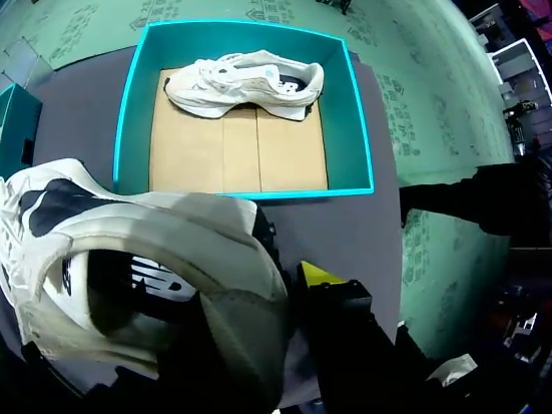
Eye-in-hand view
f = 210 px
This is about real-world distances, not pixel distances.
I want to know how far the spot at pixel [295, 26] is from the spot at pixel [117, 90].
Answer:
1.647 m
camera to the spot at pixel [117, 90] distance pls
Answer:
0.316 m
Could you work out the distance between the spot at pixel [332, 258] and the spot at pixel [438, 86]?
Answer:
2.936 m
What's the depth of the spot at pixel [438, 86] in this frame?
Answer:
1.831 m
